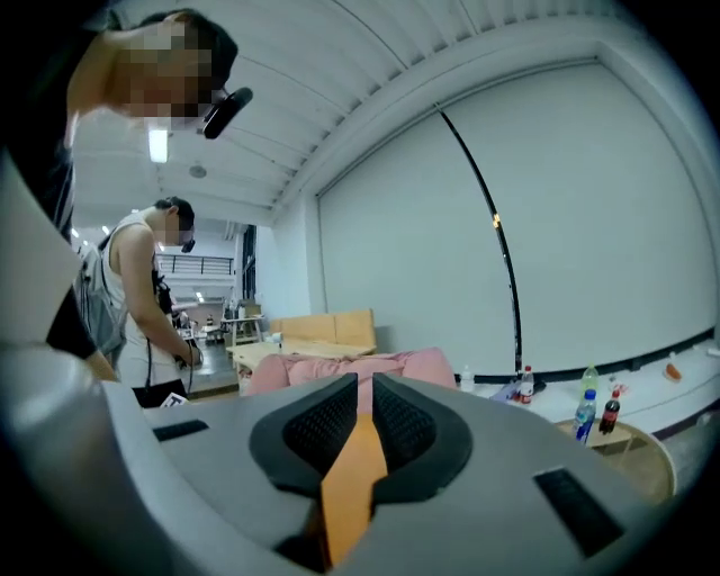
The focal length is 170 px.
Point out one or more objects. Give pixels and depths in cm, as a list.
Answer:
- pink seat (339,366): 50.5 cm

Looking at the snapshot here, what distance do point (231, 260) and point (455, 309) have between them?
7327 millimetres

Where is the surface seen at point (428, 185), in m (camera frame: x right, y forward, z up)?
(0.497, 1.093, 0.776)

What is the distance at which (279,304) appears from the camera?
2.411 meters

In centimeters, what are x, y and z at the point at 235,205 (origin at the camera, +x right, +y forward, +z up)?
(-202.5, 219.6, 135.8)

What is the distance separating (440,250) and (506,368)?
0.851 metres

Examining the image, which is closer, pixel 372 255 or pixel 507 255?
pixel 507 255

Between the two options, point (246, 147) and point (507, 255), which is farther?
point (246, 147)

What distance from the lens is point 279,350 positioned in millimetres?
974

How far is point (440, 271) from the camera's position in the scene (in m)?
1.062

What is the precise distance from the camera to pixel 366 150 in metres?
1.463

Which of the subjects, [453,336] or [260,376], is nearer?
[260,376]

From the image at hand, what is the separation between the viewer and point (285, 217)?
7.720 feet

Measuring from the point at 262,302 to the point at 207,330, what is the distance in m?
3.336

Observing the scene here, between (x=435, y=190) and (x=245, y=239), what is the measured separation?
662.7cm

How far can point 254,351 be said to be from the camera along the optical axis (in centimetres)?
124.0

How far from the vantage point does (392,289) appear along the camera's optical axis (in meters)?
1.322

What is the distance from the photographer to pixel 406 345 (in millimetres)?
1225
